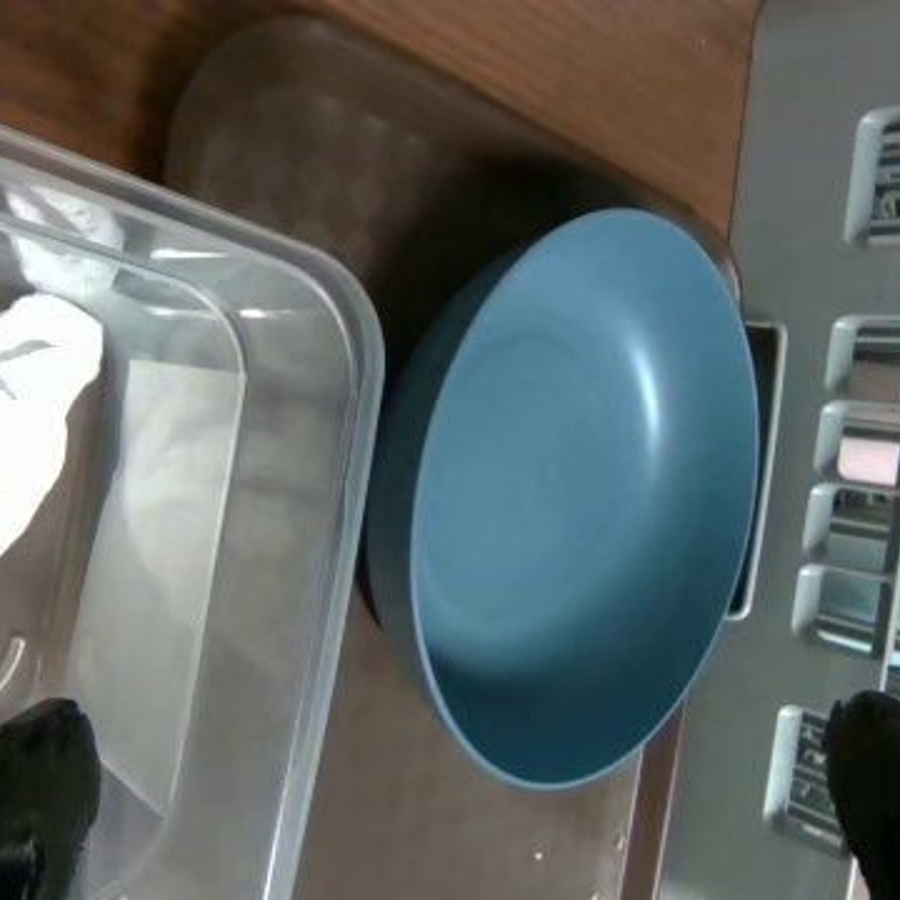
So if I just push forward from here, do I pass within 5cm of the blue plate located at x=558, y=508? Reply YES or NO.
NO
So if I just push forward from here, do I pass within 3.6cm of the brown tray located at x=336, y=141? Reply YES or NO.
NO
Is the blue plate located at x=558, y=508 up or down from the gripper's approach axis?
down
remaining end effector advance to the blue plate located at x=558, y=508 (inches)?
8.7
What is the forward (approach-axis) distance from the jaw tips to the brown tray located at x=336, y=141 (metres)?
0.188
